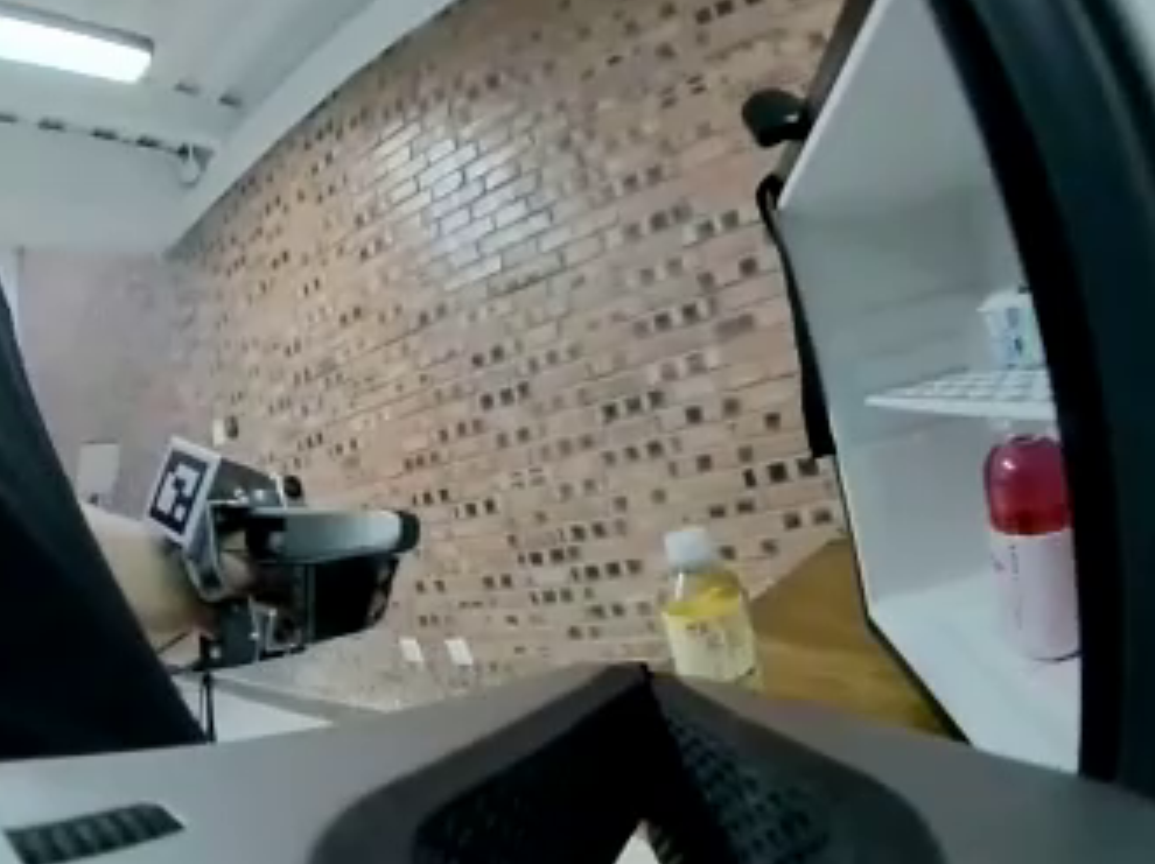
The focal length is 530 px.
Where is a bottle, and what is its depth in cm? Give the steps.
Position in the image: (705, 603)
Edges: (662, 617), (748, 601)
Span in the image = √((748 − 662)² + (617 − 601)²) = 87 px
Real span ≈ 6.3 cm
Depth = focal length × real span ÷ span in the image = 530 × 6.3 ÷ 87 = 38.4 cm
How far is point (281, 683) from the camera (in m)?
2.320
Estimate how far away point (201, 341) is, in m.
2.140
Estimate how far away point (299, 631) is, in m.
0.304
